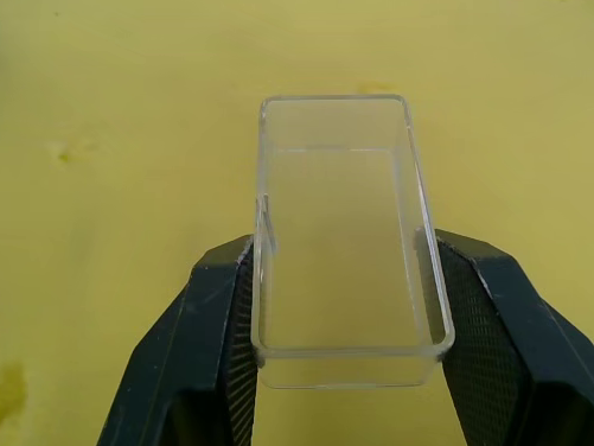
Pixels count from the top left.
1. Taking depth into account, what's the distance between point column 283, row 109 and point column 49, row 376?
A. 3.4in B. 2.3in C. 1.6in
A.
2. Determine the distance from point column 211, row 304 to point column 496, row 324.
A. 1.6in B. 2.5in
A.
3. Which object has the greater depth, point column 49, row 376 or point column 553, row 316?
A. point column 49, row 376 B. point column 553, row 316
A.
